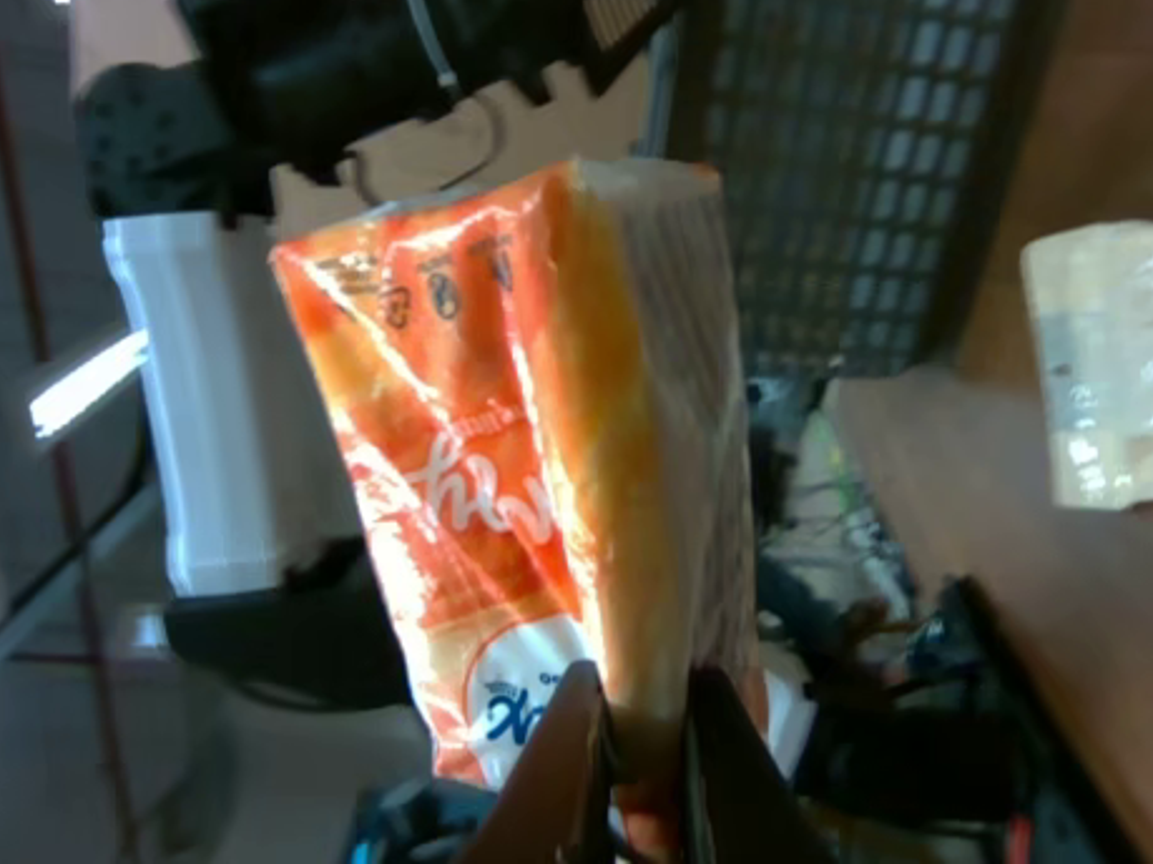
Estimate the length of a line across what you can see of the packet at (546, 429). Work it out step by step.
Physical size: about 6.4 cm
Edge pixels: (489, 195), (640, 807)
Size in pixels = sqrt((640 - 489)^2 + (807 - 195)^2) = 630 px
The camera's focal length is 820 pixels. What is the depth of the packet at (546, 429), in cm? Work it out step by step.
Depth = focal length * physical size / size in pixels = 820 * 6.4 / 630 = 8.3 cm
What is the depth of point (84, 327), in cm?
335.3
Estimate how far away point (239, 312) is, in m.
0.373
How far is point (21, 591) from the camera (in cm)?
348.1
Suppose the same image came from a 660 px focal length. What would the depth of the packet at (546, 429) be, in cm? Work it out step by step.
Depth = focal length * physical size / size in pixels = 660 * 6.4 / 630 = 6.7 cm
